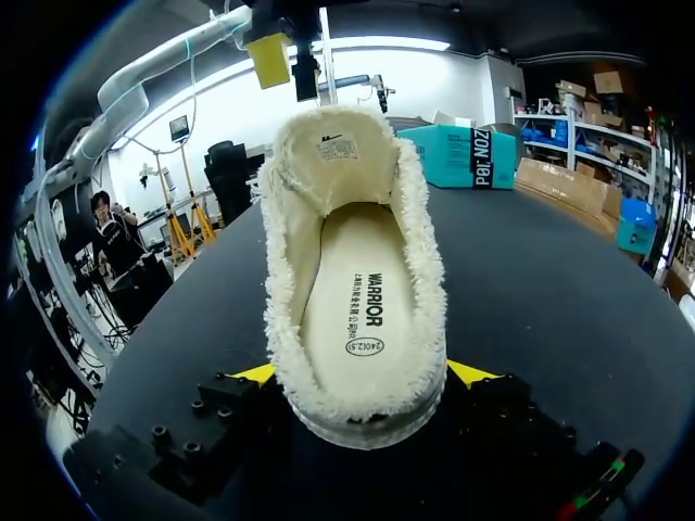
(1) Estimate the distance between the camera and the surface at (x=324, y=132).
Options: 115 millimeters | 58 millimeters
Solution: 115 millimeters
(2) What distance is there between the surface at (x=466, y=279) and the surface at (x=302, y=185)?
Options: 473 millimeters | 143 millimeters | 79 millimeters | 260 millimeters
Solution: 143 millimeters
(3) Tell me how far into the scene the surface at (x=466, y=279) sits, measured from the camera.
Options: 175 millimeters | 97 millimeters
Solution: 175 millimeters
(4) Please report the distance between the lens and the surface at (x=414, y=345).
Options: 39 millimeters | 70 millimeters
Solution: 70 millimeters
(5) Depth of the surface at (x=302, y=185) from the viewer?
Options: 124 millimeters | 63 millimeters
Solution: 124 millimeters
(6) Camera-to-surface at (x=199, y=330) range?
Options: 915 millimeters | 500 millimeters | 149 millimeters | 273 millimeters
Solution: 149 millimeters
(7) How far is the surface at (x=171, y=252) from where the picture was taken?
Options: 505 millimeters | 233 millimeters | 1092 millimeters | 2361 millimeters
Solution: 2361 millimeters
